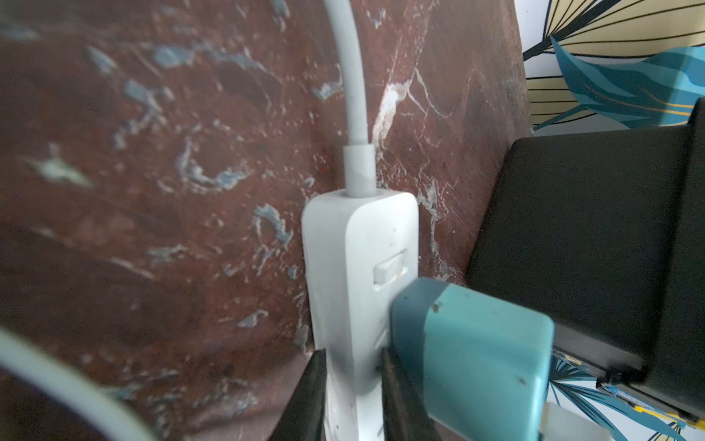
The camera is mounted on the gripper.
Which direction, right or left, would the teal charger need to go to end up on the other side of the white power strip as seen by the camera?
left

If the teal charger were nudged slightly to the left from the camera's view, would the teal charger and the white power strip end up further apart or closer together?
closer together

